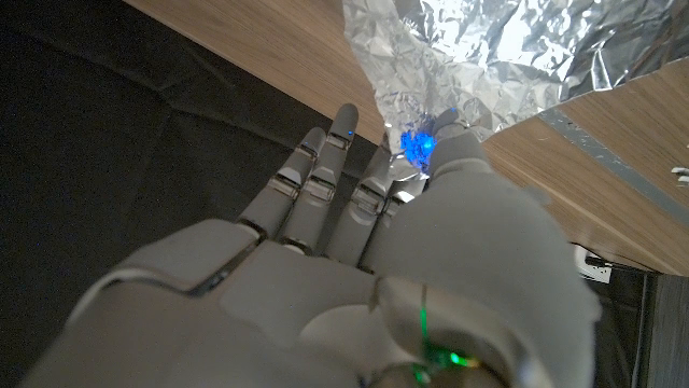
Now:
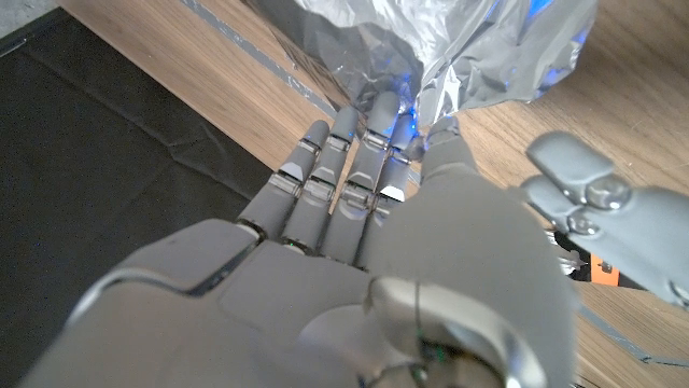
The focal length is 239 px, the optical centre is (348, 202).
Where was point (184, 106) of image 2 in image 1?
[156, 25]
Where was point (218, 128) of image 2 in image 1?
[212, 52]
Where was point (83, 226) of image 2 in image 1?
[108, 211]
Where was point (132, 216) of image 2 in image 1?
[156, 188]
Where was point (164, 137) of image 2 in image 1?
[149, 79]
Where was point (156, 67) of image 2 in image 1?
out of view
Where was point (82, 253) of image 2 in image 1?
[123, 240]
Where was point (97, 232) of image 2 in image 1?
[127, 214]
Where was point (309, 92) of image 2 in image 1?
out of view
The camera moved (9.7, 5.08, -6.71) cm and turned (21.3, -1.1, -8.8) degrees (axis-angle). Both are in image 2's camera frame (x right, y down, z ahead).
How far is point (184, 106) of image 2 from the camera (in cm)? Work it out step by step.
Same point in image 1: (156, 25)
Lens distortion: small, but non-square pixels can throw off triangulation
Depth by eye ≈ 52.7 cm
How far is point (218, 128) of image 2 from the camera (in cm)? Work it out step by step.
Same point in image 1: (212, 52)
Lens distortion: small, but non-square pixels can throw off triangulation
Depth by eye ≈ 53.1 cm
